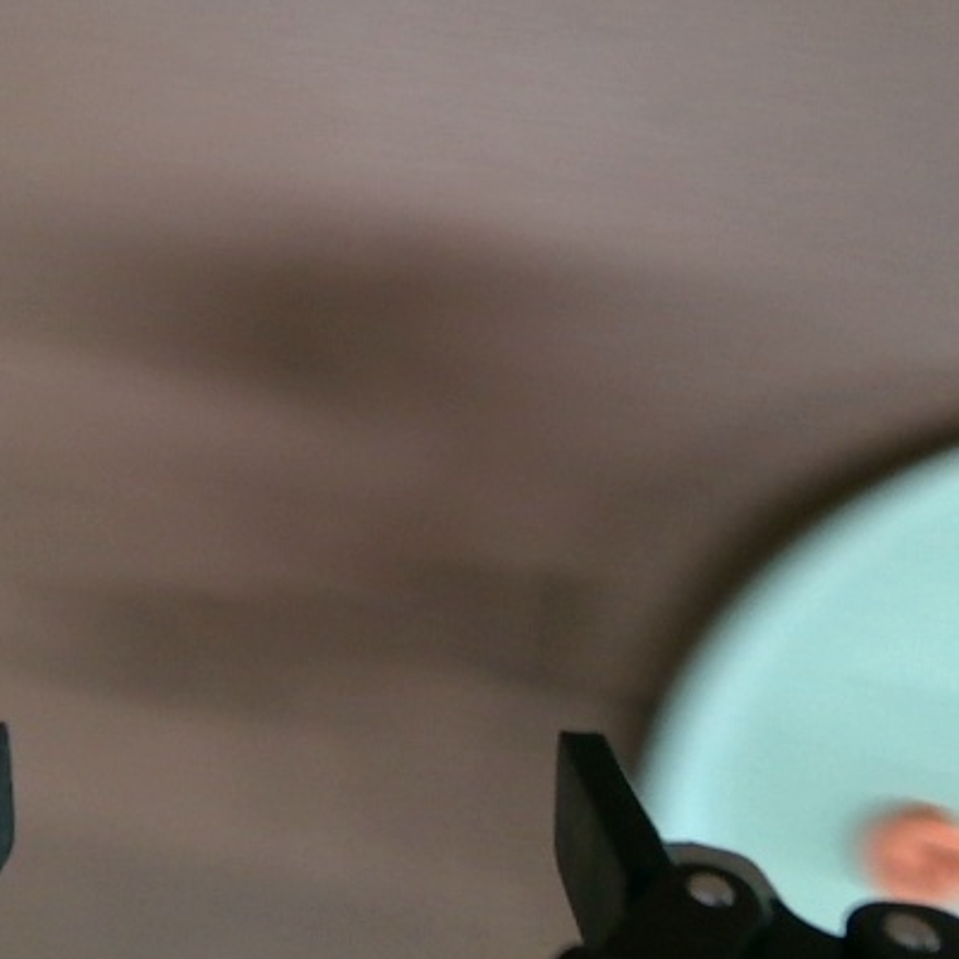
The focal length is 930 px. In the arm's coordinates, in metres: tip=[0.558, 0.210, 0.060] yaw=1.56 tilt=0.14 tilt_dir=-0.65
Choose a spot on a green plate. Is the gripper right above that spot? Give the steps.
Green plate: at (921, 625)
Spot straight below the gripper: (327, 598)
Offset right in the image ≈ 0.138 m
Offset up in the image ≈ -0.002 m
Image right, in the arm's axes = (cos(yaw), sin(yaw)) = (cos(1.56), sin(1.56)) = (0.011, 1.000)
Image up, in the arm's axes = (-sin(yaw), cos(yaw)) = (-1.000, 0.011)
Move = offset right · image right + offset up · image up = 0.138 · (0.011, 1.000) + (-0.002) · (-1.000, 0.011) = (0.004, 0.138) m
Target = tip + move = (0.558, 0.210) + (0.004, 0.138) = (0.562, 0.348) m
Distance to move = √(0.004² + 0.138²) = 0.138 m
Lined up (within 0.02 m)? 0.138 ≥ 0.02, so no
